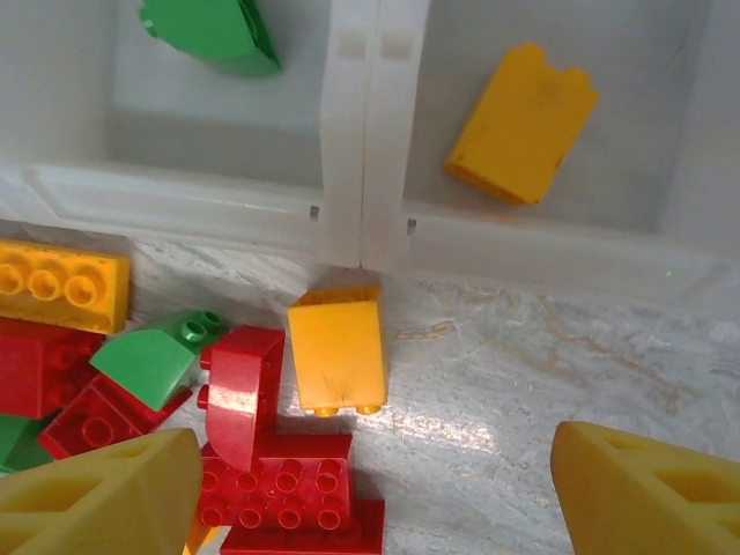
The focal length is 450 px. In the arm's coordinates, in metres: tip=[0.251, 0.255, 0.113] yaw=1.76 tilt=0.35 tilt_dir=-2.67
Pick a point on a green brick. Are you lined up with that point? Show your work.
Green brick: pixel (150, 361)
Spot straight below the gripper: (398, 339)
Offset right in the picture ≈ -0.089 m
Offset up in the picture ≈ -0.001 m
Picture right, in the arm's axes = (cos(yaw), sin(yaw)) = (cos(1.76), sin(1.76)) = (-0.188, 0.982)
Picture up, in the arm's axes = (-sin(yaw), cos(yaw)) = (-0.982, -0.188)
Move = offset right * picture right + offset up * picture up = -0.089 * (-0.188, 0.982) + (-0.001) * (-0.982, -0.188) = (0.018, -0.087) m
New position = tip + move = (0.251, 0.255) + (0.018, -0.087) = (0.269, 0.168) m
Length of the move = sqrt(0.018^2 + (-0.087)^2) = 0.089 m
Lined up (within 0.02 m)? 0.089 >= 0.02, so no
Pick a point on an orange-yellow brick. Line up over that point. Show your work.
Orange-yellow brick: pixel (67, 288)
Spot straight below the gripper: (398, 339)
Offset right in the picture ≈ -0.133 m
Offset up in the picture ≈ 0.024 m
Picture right, in the arm's axes = (cos(yaw), sin(yaw)) = (cos(1.76), sin(1.76)) = (-0.188, 0.982)
Picture up, in the arm's axes = (-sin(yaw), cos(yaw)) = (-0.982, -0.188)
Move = offset right * picture right + offset up * picture up = -0.133 * (-0.188, 0.982) + 0.024 * (-0.982, -0.188) = (0.001, -0.135) m
New position = tip + move = (0.251, 0.255) + (0.001, -0.135) = (0.252, 0.120) m
Length of the move = sqrt(0.001^2 + (-0.135)^2) = 0.135 m
Lined up before the move (within 0.02 m)? 0.135 >= 0.02, so no
